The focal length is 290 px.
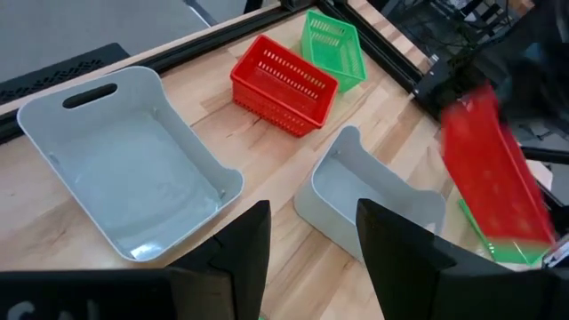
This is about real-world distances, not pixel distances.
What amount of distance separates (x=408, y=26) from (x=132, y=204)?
2797 mm

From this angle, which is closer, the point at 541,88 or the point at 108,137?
the point at 541,88

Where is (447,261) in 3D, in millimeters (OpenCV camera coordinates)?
(34, 21, 61)

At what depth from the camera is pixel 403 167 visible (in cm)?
55.2

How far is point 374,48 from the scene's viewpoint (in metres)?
0.69

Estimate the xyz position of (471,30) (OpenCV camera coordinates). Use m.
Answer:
(1.785, -1.283, 2.757)

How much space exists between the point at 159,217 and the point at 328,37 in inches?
19.07

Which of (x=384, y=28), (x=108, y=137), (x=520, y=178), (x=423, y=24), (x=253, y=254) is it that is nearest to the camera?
(x=253, y=254)

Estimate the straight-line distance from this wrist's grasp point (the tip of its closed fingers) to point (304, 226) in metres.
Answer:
0.31

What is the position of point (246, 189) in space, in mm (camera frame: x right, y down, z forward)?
(-56, 37, 402)

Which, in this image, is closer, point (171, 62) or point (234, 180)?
point (234, 180)

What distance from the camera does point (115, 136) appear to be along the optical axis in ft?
1.18

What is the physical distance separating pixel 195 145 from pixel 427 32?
285.8cm

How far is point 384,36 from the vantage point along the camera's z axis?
2.437 ft

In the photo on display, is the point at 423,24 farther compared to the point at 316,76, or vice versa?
the point at 423,24

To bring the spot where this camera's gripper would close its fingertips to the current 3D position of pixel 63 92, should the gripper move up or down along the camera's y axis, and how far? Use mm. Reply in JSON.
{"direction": "up", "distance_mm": 90}

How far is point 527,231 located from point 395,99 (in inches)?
16.17

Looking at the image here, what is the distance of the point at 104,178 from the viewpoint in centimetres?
33.4

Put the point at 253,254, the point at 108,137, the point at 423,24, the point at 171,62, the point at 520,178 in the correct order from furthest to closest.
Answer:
the point at 423,24 > the point at 171,62 > the point at 108,137 > the point at 520,178 > the point at 253,254

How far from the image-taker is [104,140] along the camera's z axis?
353 mm

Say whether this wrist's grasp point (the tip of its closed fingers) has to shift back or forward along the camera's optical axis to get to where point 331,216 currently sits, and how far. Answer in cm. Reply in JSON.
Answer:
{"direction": "forward", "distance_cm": 25.1}

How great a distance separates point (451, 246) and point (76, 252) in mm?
352

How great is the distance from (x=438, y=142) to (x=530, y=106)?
350 mm

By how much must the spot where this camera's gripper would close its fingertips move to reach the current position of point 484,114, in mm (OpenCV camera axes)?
(187, -68, 176)

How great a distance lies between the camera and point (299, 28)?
609 mm

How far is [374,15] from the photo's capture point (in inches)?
30.43
